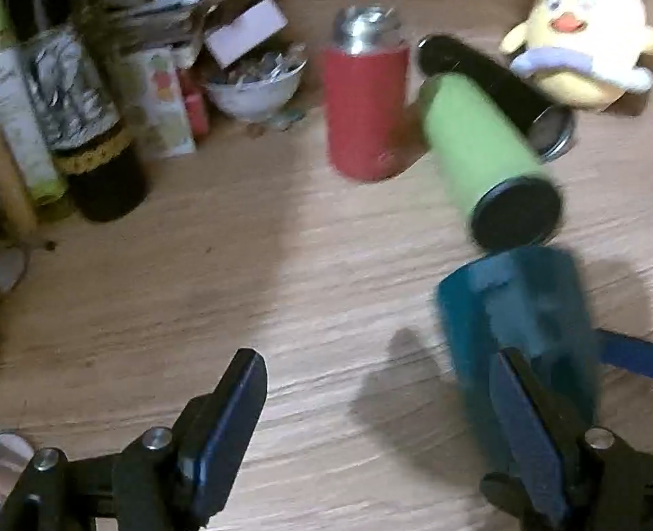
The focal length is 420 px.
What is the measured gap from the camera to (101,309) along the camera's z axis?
251mm

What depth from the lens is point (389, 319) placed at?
0.235 meters

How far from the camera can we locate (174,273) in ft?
0.882

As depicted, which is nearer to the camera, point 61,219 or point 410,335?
point 410,335

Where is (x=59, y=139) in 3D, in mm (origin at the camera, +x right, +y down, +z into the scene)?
(-198, -88, 248)

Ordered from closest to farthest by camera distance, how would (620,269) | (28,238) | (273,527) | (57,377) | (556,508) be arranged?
(556,508)
(273,527)
(57,377)
(620,269)
(28,238)

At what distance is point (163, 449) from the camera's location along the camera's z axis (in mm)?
78

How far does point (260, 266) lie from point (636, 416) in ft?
0.813

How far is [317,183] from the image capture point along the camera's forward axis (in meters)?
0.327

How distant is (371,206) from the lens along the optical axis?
0.998ft

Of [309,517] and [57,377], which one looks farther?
[57,377]

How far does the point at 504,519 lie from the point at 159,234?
0.946 ft

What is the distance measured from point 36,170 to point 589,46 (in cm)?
55.2

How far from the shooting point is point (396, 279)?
0.834 feet

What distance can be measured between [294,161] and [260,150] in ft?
0.127

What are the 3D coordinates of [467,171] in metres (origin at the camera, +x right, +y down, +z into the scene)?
(0.088, -0.059, 0.246)

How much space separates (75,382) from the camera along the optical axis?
21.3 cm

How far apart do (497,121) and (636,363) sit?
0.632 feet

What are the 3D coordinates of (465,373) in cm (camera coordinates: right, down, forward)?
(5.7, 4.6, 16.2)

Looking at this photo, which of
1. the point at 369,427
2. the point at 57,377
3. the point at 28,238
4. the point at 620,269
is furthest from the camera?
the point at 28,238

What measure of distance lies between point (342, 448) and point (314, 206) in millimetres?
181

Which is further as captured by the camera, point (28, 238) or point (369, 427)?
point (28, 238)

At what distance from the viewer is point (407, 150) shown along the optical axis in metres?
0.352
